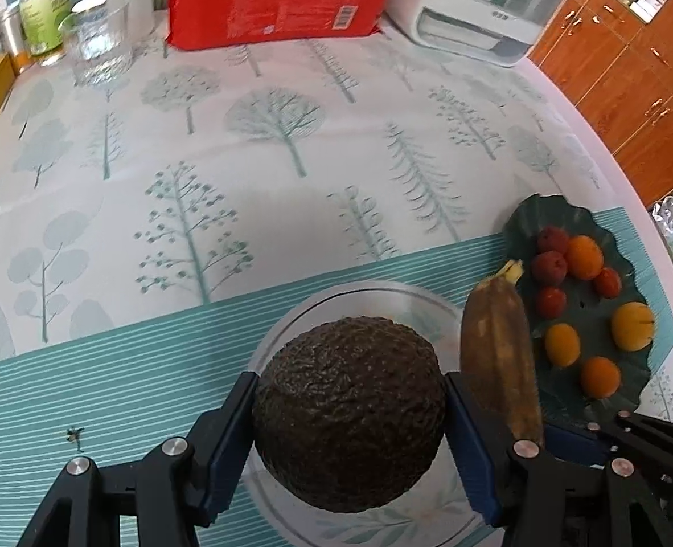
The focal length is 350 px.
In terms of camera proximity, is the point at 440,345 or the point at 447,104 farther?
the point at 447,104

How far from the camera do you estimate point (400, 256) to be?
0.269 meters

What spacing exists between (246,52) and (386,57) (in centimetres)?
18.2

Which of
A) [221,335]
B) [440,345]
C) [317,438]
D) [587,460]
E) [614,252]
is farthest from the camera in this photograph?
[614,252]

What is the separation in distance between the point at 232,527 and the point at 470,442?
0.551 feet

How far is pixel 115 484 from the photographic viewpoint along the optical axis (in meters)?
0.061

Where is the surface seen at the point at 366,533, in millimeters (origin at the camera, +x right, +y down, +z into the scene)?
(18, 164, 176)

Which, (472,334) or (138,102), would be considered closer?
(472,334)

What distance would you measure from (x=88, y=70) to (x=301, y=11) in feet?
0.855

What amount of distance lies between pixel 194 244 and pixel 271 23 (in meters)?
0.299

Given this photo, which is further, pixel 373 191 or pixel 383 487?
pixel 373 191

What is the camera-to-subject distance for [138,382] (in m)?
0.187

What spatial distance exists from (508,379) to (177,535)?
0.433ft

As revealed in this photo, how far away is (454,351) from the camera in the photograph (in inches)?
9.63

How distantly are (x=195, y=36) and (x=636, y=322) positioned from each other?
56.4 cm

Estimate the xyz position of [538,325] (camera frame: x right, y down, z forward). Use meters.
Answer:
(0.172, 0.043, 0.260)

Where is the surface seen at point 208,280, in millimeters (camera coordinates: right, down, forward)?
(-87, 4, 227)

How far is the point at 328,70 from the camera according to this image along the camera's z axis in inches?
14.12

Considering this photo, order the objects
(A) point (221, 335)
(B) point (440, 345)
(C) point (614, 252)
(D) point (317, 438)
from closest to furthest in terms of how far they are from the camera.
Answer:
(D) point (317, 438), (A) point (221, 335), (B) point (440, 345), (C) point (614, 252)

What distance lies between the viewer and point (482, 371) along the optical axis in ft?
0.455

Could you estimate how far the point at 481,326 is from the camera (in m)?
0.148

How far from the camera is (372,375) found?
8.3 cm

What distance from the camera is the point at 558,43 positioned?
138.0 cm
